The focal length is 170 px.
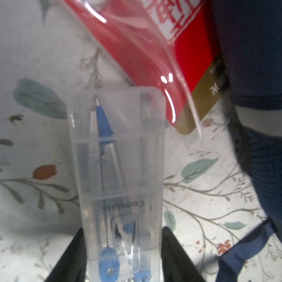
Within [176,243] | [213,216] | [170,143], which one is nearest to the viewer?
[176,243]

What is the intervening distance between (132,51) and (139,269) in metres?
0.11

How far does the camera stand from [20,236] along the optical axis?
0.270 ft

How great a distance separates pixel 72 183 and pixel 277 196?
10.9 cm

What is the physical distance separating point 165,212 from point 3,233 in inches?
3.82

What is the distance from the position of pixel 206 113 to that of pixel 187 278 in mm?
78

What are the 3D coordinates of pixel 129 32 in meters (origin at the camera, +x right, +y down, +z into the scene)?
(-0.005, -0.043, 0.071)

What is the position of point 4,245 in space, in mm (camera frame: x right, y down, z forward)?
(-72, 52, 80)

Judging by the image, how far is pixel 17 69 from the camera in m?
0.07

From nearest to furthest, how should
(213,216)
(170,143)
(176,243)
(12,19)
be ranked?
1. (12,19)
2. (176,243)
3. (170,143)
4. (213,216)

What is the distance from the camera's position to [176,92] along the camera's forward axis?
89 millimetres

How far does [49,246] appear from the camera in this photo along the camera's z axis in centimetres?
9.1

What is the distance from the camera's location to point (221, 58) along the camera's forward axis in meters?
0.09

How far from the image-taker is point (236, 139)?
127 millimetres

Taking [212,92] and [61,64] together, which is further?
[212,92]

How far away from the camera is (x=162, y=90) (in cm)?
8.6

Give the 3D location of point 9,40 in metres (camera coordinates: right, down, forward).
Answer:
(-0.053, -0.038, 0.061)

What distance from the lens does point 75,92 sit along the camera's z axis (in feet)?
0.25

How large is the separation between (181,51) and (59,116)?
2.59 inches

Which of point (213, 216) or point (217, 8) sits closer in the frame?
point (217, 8)

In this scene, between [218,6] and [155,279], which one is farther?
[155,279]

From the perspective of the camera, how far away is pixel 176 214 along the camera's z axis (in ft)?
0.41
